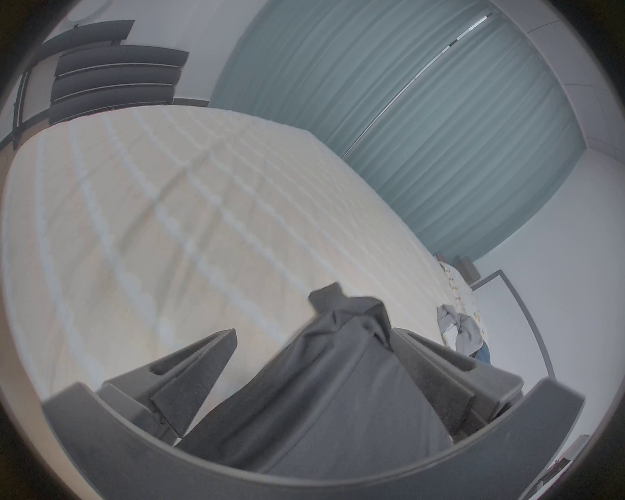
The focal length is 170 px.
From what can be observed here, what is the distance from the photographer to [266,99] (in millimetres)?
1214

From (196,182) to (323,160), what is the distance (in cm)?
64.6

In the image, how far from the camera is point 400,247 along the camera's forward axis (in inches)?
26.14

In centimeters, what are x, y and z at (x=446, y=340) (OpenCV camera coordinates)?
(44.5, 29.9, 42.3)

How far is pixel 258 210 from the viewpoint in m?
0.272

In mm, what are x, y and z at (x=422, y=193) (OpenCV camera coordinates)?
(942, -474, 1242)

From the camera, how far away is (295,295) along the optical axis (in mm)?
221

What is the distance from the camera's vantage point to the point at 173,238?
15.8cm

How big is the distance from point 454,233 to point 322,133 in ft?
4.937

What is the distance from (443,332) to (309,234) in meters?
0.562

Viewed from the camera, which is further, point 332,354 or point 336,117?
point 336,117

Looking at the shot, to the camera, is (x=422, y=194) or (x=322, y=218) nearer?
(x=322, y=218)

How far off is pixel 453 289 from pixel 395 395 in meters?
1.147

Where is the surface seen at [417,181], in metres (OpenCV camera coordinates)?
(0.875, -0.564, 1.211)

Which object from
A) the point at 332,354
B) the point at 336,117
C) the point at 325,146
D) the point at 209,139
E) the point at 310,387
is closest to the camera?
the point at 310,387

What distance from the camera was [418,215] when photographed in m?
1.345

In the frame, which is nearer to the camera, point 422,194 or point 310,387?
point 310,387

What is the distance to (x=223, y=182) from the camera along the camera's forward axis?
257 millimetres

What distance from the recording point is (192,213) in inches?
7.48

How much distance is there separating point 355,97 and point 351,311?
153.7 cm

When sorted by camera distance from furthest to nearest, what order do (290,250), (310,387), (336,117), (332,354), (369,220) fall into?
(336,117) → (369,220) → (290,250) → (332,354) → (310,387)

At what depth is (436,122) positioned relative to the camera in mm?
915

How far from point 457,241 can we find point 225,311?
1947 millimetres
